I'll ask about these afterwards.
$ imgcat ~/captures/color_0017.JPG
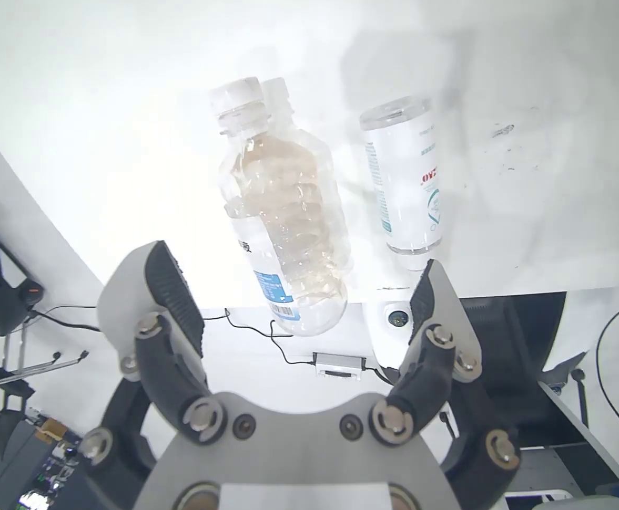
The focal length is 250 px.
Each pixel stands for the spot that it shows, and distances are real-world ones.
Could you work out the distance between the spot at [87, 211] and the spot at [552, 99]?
Roughly 0.389 m.
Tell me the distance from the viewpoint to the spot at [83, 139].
Roughly 0.192 m.
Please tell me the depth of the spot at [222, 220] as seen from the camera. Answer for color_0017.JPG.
Roughly 0.226 m.
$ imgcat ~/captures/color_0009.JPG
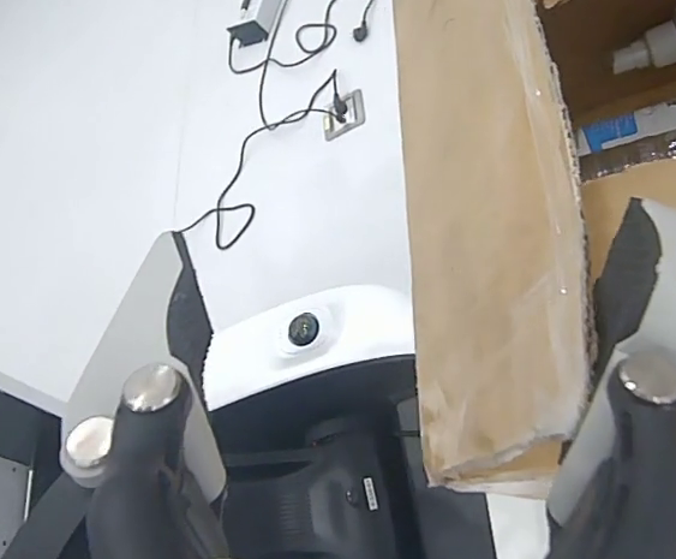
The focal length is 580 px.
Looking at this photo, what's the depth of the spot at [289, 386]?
Roughly 0.778 m.
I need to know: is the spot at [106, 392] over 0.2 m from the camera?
No.
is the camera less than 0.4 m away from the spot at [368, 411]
No.
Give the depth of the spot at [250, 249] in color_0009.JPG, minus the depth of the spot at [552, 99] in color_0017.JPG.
1.335 m.
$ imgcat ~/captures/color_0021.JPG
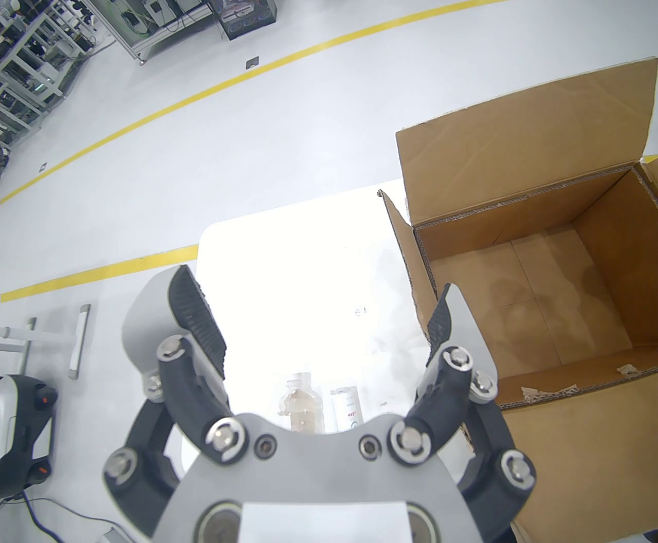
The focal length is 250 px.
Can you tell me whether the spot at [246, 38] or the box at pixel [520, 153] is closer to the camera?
The box at pixel [520, 153].
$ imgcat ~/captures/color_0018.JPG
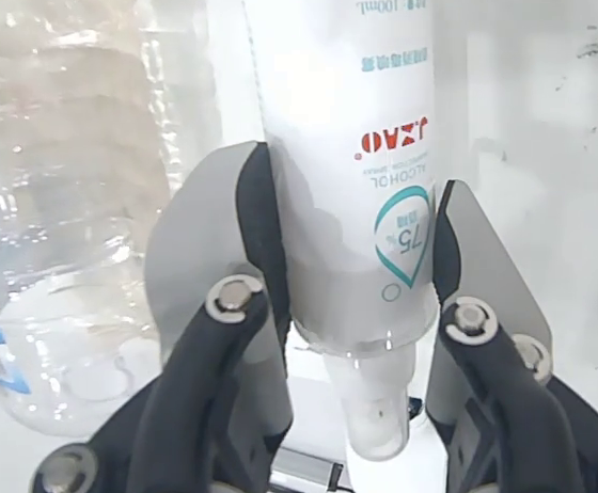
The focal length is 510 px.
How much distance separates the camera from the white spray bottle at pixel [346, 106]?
Roughly 0.098 m.
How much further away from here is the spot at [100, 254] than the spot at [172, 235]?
Roughly 0.054 m.
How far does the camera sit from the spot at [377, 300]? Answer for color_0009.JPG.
Roughly 0.717 m.
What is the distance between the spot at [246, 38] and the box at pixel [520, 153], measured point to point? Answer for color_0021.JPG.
Roughly 2.739 m.
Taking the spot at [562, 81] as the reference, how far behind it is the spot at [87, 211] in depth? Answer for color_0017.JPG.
Roughly 0.106 m.
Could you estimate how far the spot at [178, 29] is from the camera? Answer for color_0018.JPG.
Roughly 0.151 m.
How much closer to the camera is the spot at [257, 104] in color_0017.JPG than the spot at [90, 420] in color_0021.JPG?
1.186 m.
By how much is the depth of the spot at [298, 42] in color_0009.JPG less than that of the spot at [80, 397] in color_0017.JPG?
0.938 m.
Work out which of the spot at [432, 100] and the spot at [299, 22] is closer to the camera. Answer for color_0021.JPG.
The spot at [432, 100].
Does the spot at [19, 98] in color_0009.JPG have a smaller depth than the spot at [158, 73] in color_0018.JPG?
No.
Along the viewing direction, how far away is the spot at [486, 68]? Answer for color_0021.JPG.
Roughly 1.271 m.
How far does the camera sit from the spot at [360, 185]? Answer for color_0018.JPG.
Roughly 0.106 m.
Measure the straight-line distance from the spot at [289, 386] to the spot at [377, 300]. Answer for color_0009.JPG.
Roughly 0.171 m.
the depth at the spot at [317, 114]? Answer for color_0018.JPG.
Roughly 0.100 m.
